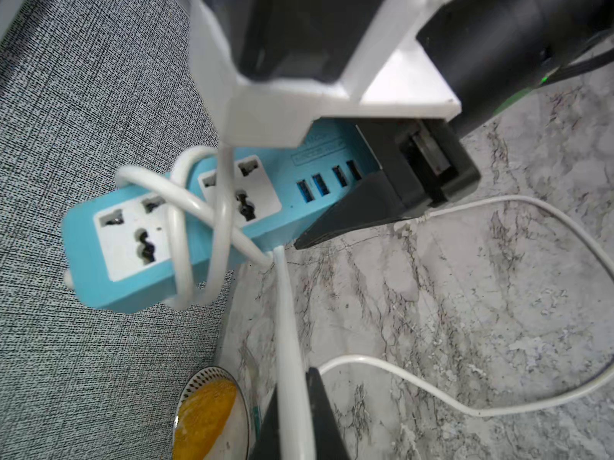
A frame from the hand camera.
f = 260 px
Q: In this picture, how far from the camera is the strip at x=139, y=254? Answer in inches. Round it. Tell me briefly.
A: From the lens, the strip at x=139, y=254 is about 4in away.
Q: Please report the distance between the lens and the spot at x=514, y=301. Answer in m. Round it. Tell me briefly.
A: In this image, the depth of the spot at x=514, y=301 is roughly 0.34m.
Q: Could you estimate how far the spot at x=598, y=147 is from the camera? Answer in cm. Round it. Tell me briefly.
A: From the viewpoint of this photo, the spot at x=598, y=147 is 35cm away.
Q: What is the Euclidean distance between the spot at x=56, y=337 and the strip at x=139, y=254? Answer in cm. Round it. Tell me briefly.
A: The spot at x=56, y=337 and the strip at x=139, y=254 sit about 42cm from each other.
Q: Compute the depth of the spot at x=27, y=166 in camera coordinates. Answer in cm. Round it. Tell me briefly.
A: The distance from the camera to the spot at x=27, y=166 is 33cm.
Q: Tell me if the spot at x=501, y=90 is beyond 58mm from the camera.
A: yes
